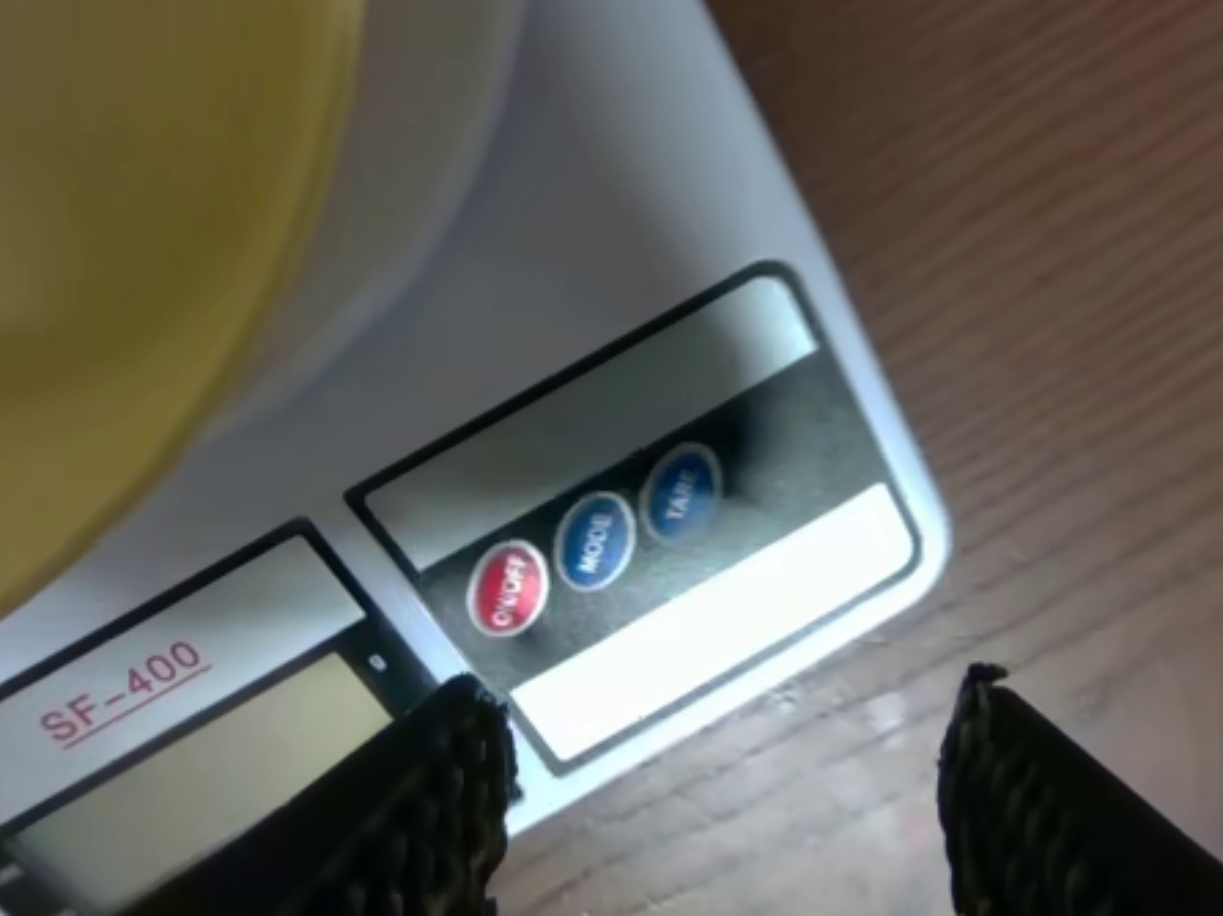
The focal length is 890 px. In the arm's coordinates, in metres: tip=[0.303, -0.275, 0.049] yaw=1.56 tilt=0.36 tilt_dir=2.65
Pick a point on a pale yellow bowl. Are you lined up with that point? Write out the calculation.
Pale yellow bowl: at (45, 231)
Where the gripper would land: (684, 611)
Offset right in the image ≈ -0.069 m
Offset up in the image ≈ 0.052 m
Image right, in the arm's axes = (cos(yaw), sin(yaw)) = (cos(1.56), sin(1.56)) = (0.011, 1.000)
Image up, in the arm's axes = (-sin(yaw), cos(yaw)) = (-1.000, 0.011)
Move = offset right * image right + offset up * image up = -0.069 * (0.011, 1.000) + 0.052 * (-1.000, 0.011) = (-0.053, -0.068) m
Target = tip + move = (0.303, -0.275) + (-0.053, -0.068) = (0.250, -0.343) m
Length of the move = sqrt((-0.053)^2 + (-0.068)^2) = 0.086 m
Lined up (within 0.02 m)? 0.086 >= 0.02, so no
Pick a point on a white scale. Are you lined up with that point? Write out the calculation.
White scale: at (675, 256)
Where the gripper would land: (684, 611)
Offset right in the image ≈ -0.002 m
Offset up in the image ≈ 0.052 m
Image right, in the arm's axes = (cos(yaw), sin(yaw)) = (cos(1.56), sin(1.56)) = (0.011, 1.000)
Image up, in the arm's axes = (-sin(yaw), cos(yaw)) = (-1.000, 0.011)
Move = offset right * image right + offset up * image up = -0.002 * (0.011, 1.000) + 0.052 * (-1.000, 0.011) = (-0.052, -0.001) m
Target = tip + move = (0.303, -0.275) + (-0.052, -0.001) = (0.251, -0.276) m
Length of the move = sqrt((-0.052)^2 + (-0.001)^2) = 0.052 m
Lined up (within 0.02 m)? 0.052 >= 0.02, so no
